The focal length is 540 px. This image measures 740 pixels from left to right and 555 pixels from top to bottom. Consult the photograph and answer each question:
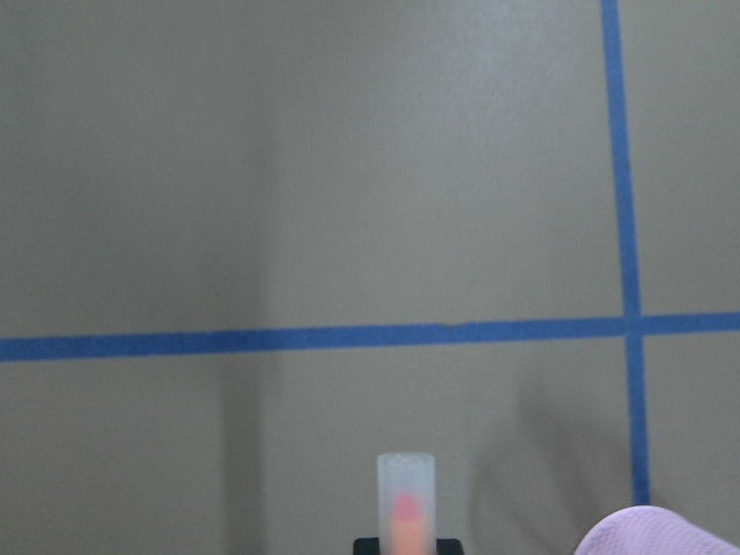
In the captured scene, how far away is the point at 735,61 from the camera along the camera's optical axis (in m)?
0.291

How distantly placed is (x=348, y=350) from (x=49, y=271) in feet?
0.452

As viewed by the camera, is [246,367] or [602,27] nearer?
[246,367]

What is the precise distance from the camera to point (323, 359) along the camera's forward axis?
0.251m

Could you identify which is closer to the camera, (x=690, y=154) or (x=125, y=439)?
(x=125, y=439)

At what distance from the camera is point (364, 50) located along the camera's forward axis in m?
0.262

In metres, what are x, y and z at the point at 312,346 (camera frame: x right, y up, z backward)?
(-0.027, -0.031, -0.251)

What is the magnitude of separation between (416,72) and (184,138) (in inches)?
4.58

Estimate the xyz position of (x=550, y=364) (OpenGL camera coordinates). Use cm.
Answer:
(9.0, -4.2, -26.7)

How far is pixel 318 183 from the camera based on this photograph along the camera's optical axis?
10.06 inches

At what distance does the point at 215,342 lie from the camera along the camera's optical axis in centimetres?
24.5

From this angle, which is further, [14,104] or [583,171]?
[583,171]

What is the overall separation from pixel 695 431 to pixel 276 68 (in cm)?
27.9

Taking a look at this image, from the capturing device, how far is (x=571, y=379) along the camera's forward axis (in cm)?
26.8

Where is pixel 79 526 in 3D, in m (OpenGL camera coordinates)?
(-0.126, -0.107, -0.232)

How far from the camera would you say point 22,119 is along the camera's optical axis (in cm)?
23.8

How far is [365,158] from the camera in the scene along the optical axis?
0.259 m

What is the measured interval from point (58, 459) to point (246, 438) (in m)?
0.081

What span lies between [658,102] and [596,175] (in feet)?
0.179

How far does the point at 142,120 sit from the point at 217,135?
34 millimetres

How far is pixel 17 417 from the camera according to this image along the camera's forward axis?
0.759ft
